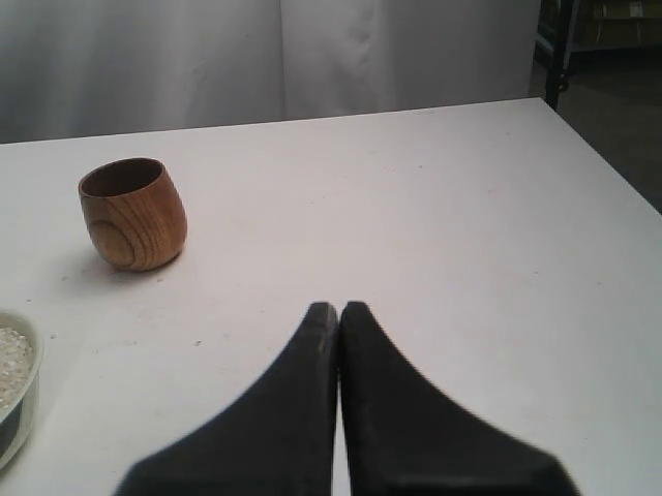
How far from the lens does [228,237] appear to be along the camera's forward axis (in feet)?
1.51

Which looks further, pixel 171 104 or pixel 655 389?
pixel 171 104

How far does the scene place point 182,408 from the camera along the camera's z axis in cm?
31.6

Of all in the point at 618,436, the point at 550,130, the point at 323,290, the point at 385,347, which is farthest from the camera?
the point at 550,130

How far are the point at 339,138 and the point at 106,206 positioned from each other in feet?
1.02

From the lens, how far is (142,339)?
1.197 feet

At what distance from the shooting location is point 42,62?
0.84 m

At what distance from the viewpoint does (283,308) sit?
15.09 inches

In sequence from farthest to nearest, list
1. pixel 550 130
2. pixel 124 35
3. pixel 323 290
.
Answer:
pixel 124 35 > pixel 550 130 > pixel 323 290

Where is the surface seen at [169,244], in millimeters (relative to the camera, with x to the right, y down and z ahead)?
(-134, 15, 425)

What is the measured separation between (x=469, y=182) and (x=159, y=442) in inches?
14.75

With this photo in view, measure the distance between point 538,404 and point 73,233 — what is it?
0.41 metres

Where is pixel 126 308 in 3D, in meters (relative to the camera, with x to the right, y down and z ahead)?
(-0.155, 0.063, 0.391)

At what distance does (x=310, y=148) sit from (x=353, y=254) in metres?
0.21

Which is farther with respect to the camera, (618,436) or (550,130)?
(550,130)

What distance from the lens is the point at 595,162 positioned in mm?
548

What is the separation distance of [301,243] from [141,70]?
1.875 ft

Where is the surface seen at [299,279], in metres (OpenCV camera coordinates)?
(-0.024, 0.043, 0.408)

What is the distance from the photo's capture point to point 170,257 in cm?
43.0

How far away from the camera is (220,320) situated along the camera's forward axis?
14.71 inches

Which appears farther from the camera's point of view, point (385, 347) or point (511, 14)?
point (511, 14)

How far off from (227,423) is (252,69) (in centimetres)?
84.8

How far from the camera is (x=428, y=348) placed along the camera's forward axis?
0.35 m
